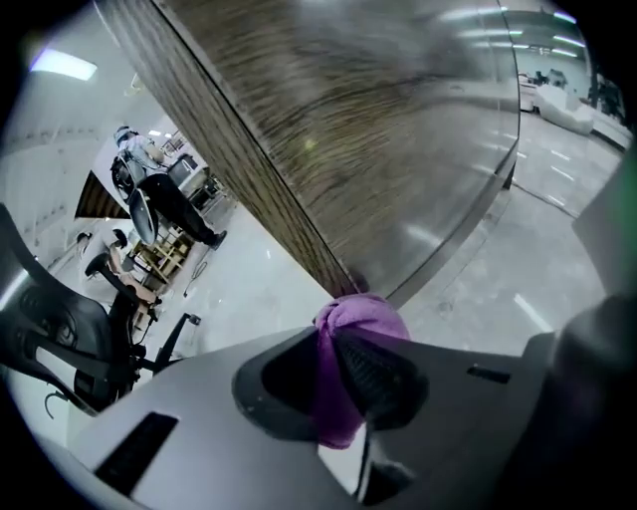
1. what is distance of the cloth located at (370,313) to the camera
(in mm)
About 108 millimetres.
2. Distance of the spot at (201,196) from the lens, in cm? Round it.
About 200 centimetres.
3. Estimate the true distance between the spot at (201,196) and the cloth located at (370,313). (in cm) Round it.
About 294 centimetres.
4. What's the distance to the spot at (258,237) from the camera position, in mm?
About 952 millimetres.
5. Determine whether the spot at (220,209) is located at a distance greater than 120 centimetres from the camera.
Yes.
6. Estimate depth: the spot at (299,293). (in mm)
About 516 millimetres.
